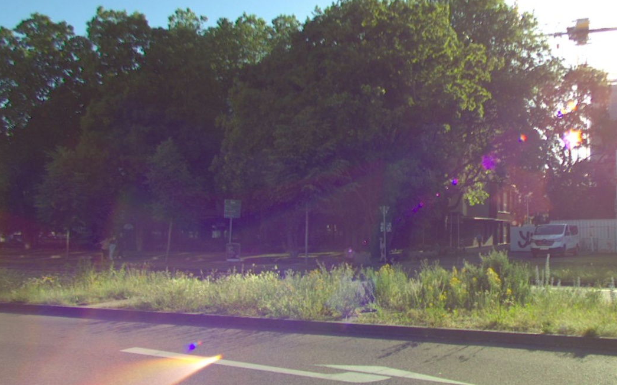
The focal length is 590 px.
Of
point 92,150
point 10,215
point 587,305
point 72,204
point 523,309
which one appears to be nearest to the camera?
point 523,309

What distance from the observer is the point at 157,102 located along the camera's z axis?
46.5 m

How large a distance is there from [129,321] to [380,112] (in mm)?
21742

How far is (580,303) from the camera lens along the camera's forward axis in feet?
31.7

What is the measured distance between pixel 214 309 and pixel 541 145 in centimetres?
4101

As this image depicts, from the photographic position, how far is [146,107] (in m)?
47.9

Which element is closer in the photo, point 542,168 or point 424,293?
point 424,293

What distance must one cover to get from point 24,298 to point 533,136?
41.9 metres

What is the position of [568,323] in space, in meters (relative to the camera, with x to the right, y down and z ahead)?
(3.39, 1.65, 7.26)

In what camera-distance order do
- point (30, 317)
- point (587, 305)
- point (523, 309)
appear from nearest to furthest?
point (523, 309) < point (587, 305) < point (30, 317)

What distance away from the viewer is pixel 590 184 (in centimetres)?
5003

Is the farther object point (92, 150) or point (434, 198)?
point (92, 150)

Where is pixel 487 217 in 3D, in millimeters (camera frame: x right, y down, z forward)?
(23323, 3119, 74255)

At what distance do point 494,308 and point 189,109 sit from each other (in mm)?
39000

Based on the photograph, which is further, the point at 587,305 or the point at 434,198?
the point at 434,198

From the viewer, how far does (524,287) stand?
388 inches

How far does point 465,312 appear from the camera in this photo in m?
8.46

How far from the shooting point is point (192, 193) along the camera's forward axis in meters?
35.6

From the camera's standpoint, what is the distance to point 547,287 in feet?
33.4

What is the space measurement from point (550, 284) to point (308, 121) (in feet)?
67.7

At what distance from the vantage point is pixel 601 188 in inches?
2182

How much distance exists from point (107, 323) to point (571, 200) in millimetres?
48814

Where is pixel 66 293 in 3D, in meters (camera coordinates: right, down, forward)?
(-5.34, 2.22, 13.74)
